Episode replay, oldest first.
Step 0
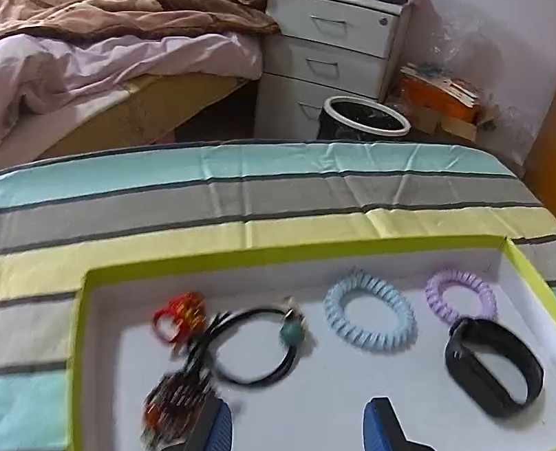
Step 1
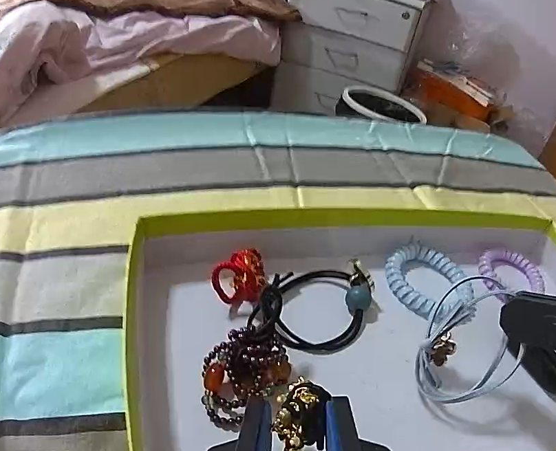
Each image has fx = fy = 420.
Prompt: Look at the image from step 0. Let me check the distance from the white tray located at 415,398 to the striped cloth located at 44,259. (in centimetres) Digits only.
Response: 24.6

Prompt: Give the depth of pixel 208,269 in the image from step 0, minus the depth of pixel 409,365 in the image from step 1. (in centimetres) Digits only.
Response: 4.3

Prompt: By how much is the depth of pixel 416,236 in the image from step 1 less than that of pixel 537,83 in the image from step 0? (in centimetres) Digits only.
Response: 111.4

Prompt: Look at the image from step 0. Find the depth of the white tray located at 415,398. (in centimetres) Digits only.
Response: 19.9

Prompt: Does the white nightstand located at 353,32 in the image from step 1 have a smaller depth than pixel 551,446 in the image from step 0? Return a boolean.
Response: False

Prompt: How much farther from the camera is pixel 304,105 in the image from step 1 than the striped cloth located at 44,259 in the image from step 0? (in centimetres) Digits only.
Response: 109.7

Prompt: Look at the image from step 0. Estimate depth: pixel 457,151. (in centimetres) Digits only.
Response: 44.2

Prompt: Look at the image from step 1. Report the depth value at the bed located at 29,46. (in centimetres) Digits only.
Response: 53.2

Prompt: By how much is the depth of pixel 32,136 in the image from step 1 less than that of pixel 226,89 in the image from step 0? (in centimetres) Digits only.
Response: 88.6

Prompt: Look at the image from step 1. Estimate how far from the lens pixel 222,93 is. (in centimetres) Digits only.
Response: 118.6

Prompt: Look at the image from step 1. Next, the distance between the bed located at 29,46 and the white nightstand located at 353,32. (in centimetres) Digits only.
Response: 90.3

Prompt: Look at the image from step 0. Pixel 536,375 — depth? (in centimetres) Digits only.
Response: 20.3

